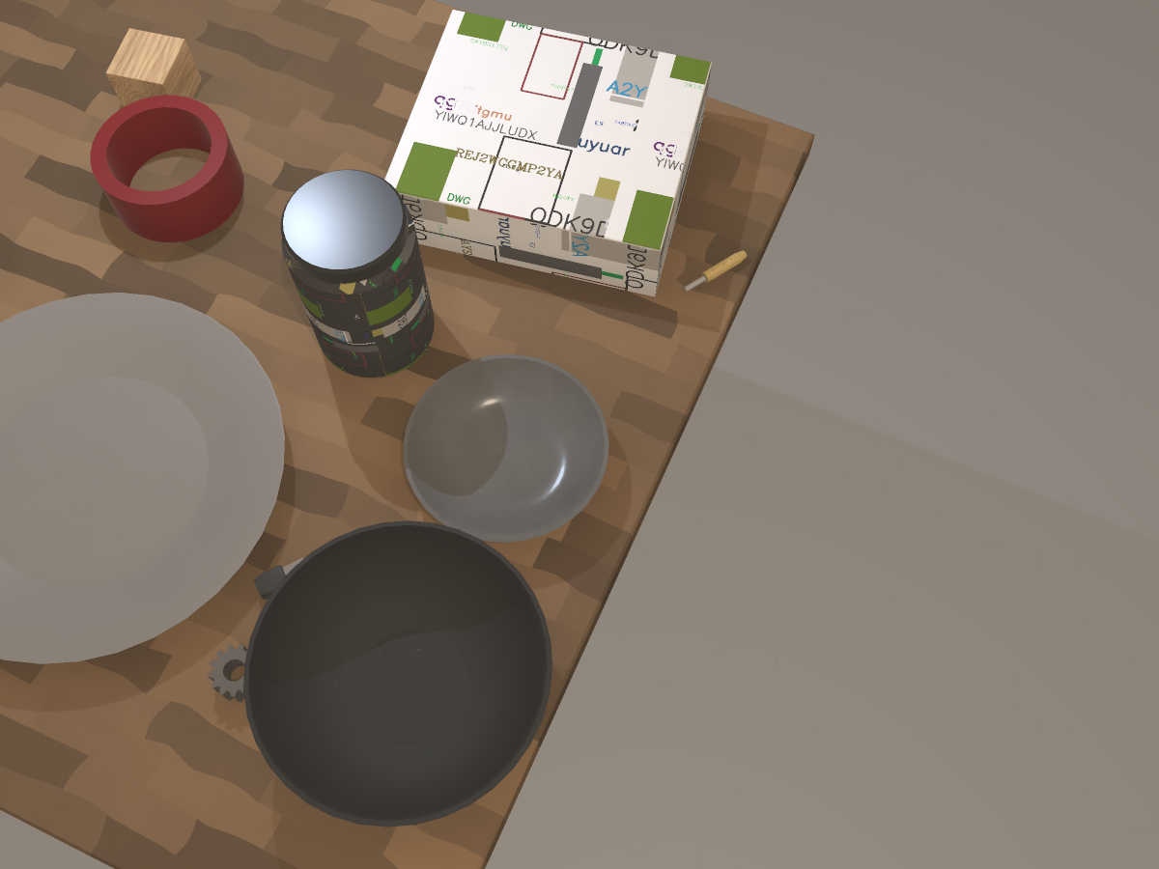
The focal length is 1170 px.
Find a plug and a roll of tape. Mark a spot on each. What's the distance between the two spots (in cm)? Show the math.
Plug: pixel (719, 269), depth ~ 86.3 cm
Roll of tape: pixel (155, 137), depth ~ 89.7 cm
Offset across the image ~ 44.1 cm
Depth offset = 89.7 - 86.3 = 3.4 cm
Distance = sqrt(offset across the image**2 + depth offset**2) = sqrt(44.1**2 + 3.4**2) = 44.2 cm
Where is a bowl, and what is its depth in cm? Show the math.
Location: (398, 673)
Opposite edges: (285, 785), (508, 562)
Apparent size = sqrt((508 - 285)**2 + (785 - 562)**2) = 315 px
Actual size ~ 18.1 cm
Depth = focal length * actual size / apparent size = 1170 * 18.1 / 315 = 67.2 cm
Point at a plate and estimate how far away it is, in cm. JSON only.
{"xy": [126, 471], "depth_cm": 79.8}
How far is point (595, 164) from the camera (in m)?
0.834
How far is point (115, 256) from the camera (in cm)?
87.4
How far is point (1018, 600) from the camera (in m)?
1.617
